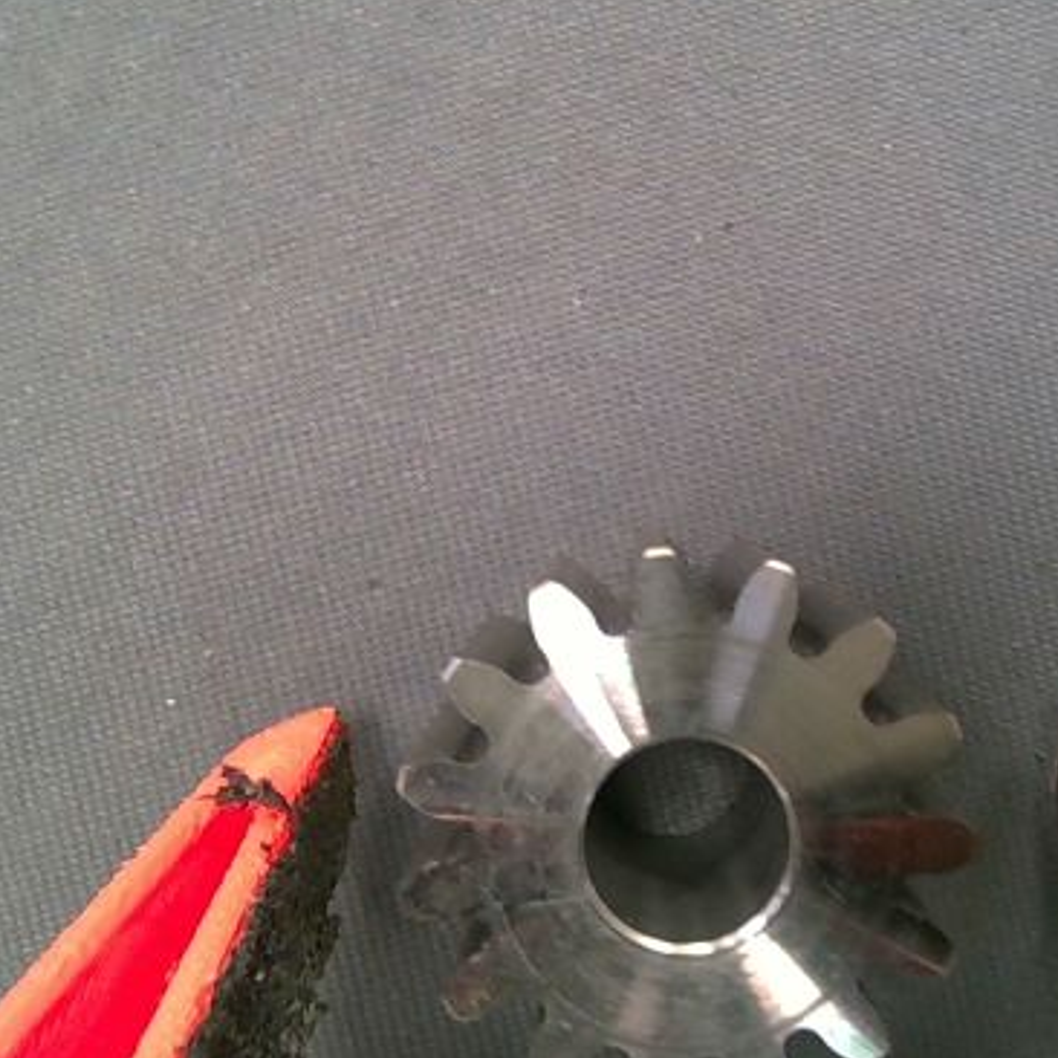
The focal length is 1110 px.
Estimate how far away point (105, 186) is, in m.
0.104
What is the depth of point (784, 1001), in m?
0.081
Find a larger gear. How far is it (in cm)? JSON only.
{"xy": [663, 787], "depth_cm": 10.0}
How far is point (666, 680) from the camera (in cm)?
8.1
